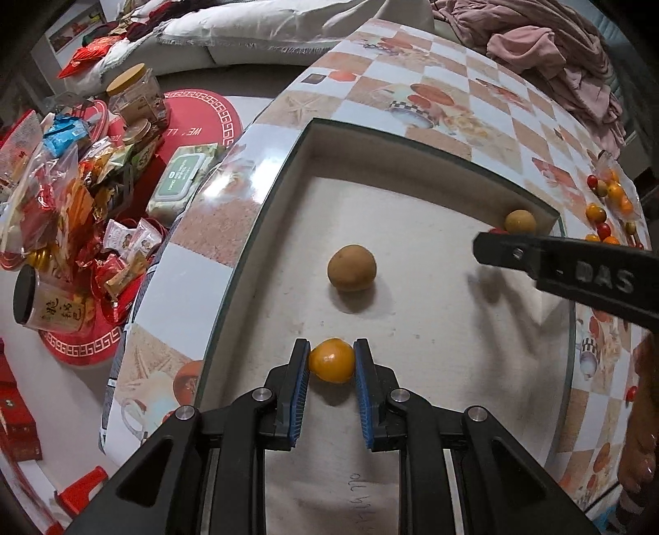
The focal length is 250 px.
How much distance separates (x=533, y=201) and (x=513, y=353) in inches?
4.50

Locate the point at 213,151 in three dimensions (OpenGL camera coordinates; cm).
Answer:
(-19.2, 21.1, -34.2)

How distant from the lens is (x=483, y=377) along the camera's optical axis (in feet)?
0.425

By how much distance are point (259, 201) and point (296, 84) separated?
157 millimetres

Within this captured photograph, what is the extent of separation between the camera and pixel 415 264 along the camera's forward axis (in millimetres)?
150

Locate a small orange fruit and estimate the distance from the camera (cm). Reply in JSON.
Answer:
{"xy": [332, 360], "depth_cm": 10.5}

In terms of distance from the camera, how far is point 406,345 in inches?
5.28

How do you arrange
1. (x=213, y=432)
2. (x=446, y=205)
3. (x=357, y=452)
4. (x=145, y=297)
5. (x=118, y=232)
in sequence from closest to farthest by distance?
(x=213, y=432)
(x=357, y=452)
(x=145, y=297)
(x=446, y=205)
(x=118, y=232)

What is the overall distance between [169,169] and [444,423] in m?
0.463

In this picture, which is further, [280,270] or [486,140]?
[486,140]

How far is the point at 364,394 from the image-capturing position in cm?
8.0

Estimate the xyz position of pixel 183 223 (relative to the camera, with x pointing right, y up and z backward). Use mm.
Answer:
(-107, 41, -157)

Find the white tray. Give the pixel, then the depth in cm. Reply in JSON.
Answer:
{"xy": [412, 177], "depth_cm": 16.8}

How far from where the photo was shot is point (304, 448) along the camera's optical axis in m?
0.114

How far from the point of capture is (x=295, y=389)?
0.266 feet

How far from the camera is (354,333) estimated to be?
0.135 m

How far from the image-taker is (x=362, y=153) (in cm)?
16.1

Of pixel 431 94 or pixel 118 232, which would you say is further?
pixel 118 232

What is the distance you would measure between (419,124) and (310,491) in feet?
0.966
